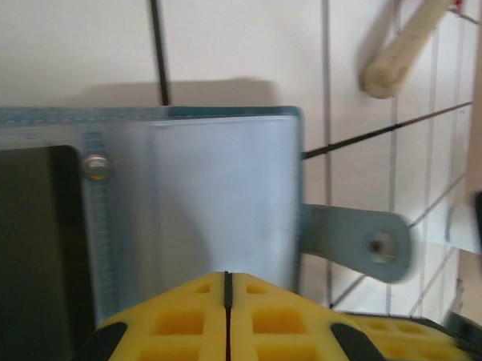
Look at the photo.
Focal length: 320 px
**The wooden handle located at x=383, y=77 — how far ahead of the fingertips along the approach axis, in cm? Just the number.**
11.4

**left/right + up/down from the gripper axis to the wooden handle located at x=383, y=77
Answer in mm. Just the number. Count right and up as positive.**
[87, 42]

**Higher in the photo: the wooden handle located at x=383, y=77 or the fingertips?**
the wooden handle located at x=383, y=77

